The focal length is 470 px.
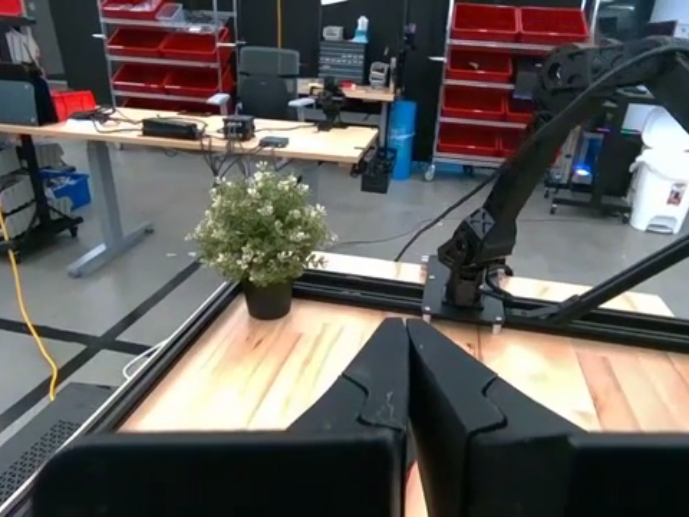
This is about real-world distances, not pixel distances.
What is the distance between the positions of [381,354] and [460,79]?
176.90 inches

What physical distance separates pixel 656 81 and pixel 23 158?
3.043 meters

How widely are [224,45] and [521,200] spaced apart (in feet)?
15.436

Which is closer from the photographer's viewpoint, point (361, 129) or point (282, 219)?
point (282, 219)

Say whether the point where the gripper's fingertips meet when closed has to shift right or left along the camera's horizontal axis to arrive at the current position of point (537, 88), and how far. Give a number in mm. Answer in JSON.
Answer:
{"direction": "right", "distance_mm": 200}

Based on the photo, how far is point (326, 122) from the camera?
2.658 m

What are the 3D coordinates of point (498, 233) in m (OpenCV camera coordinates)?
(0.216, -0.035, 0.643)

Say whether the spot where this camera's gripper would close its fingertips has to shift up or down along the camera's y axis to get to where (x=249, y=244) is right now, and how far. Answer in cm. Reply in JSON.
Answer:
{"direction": "up", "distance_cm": 3.8}

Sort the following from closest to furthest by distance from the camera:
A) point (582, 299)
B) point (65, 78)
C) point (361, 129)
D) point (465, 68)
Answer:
point (582, 299), point (361, 129), point (465, 68), point (65, 78)

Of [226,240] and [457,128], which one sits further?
[457,128]

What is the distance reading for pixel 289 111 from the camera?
3.564 m

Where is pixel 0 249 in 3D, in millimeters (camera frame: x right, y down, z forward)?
(-1893, -52, 2619)

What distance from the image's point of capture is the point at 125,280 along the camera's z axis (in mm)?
2564

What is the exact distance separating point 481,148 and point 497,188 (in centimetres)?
397.9

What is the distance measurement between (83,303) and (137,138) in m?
0.870

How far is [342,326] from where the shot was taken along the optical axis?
698 mm

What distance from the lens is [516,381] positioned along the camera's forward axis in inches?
23.40

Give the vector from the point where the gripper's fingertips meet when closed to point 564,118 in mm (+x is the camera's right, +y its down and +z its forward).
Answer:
(223, -171, 382)

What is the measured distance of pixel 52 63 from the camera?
5037mm

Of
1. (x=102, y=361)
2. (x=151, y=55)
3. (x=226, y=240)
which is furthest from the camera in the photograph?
(x=151, y=55)

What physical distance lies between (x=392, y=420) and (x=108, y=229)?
308.0 centimetres

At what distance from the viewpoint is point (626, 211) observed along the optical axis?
3654 millimetres

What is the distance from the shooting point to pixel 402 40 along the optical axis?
431.3 centimetres

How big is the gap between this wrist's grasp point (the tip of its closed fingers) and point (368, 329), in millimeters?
590

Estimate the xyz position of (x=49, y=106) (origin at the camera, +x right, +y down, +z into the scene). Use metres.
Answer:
(-1.412, -0.726, 2.273)

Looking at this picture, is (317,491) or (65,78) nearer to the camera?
(317,491)

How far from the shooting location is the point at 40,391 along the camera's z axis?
177.4 cm
